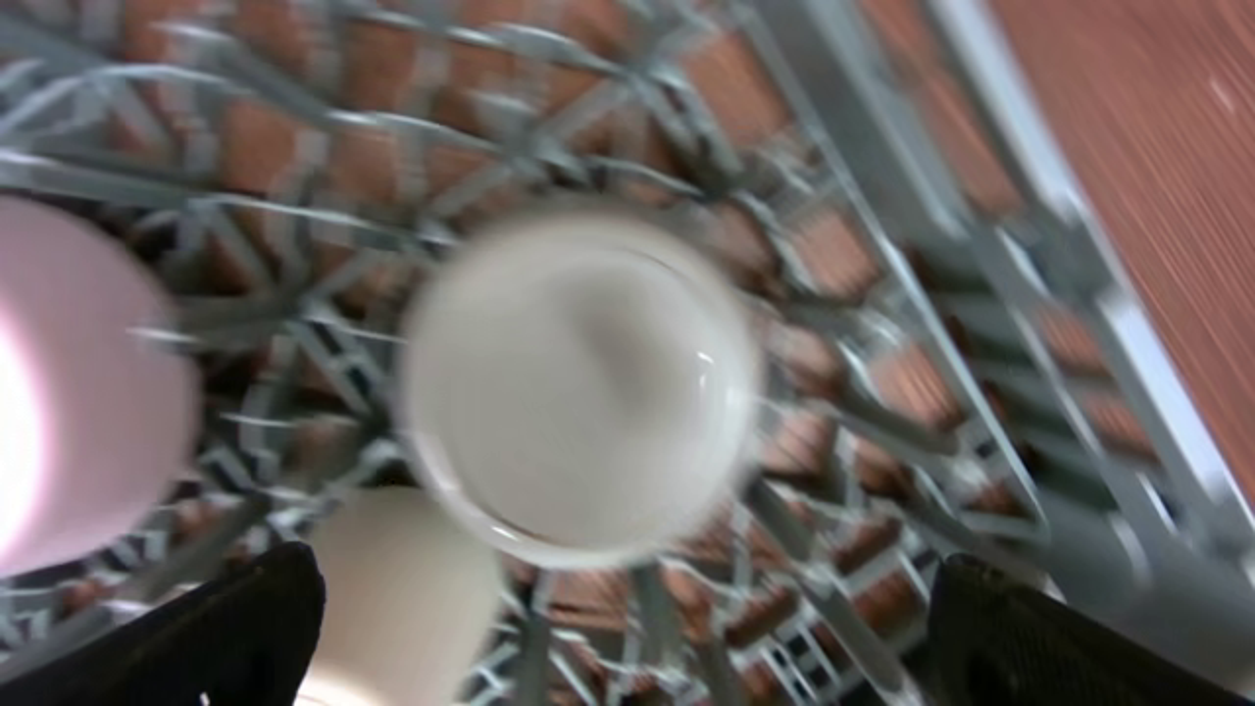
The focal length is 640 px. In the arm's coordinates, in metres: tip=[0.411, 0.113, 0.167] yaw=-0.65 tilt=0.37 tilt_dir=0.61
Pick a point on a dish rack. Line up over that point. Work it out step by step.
Dish rack: pixel (987, 432)
Going straight down, the gripper lands at: (592, 452)
Offset right in the image ~ 0.171 m
Offset up in the image ~ -0.015 m (measured parallel to the ground, though from here the point appears above the landing spot)
Image right, in the arm's axes = (cos(yaw), sin(yaw)) = (cos(-0.65), sin(-0.65)) = (0.796, -0.605)
Image up, in the arm's axes = (-sin(yaw), cos(yaw)) = (0.605, 0.796)
Move = offset right * image right + offset up * image up = 0.171 * (0.796, -0.605) + (-0.015) * (0.605, 0.796) = (0.127, -0.115) m
New position = tip + move = (0.411, 0.113) + (0.127, -0.115) = (0.538, -0.002) m
Distance to move = sqrt(0.127**2 + (-0.115)**2) = 0.171 m
Lined up before the move (within 0.02 m)? 0.171 >= 0.02, so no
